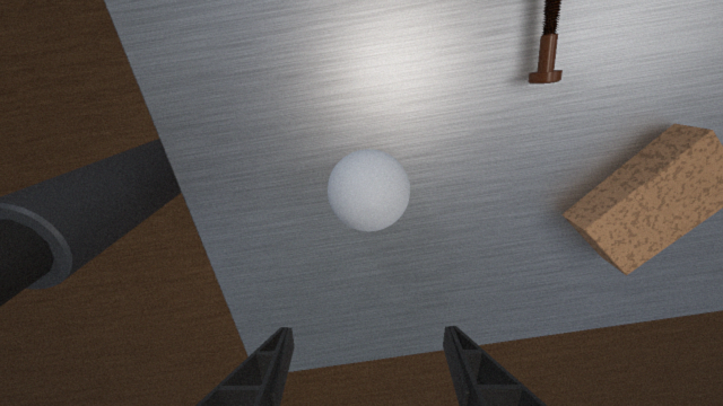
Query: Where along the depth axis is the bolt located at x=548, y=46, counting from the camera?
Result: 0.234 meters
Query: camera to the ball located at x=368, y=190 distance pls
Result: 0.222 meters
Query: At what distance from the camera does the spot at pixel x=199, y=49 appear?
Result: 0.240 meters
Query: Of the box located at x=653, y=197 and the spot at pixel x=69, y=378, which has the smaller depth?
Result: the box located at x=653, y=197
